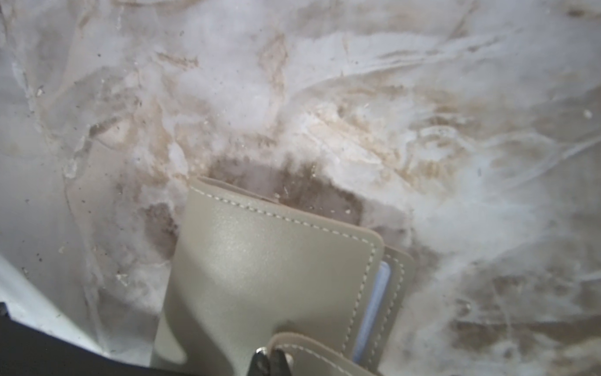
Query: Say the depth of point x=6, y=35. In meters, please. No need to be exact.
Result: 0.12
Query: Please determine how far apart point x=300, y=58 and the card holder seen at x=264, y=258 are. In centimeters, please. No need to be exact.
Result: 7
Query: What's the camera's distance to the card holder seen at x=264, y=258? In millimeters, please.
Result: 98
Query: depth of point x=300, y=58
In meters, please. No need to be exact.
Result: 0.11
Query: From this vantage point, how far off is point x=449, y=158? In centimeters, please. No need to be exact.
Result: 10
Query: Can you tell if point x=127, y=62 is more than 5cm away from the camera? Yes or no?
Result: yes
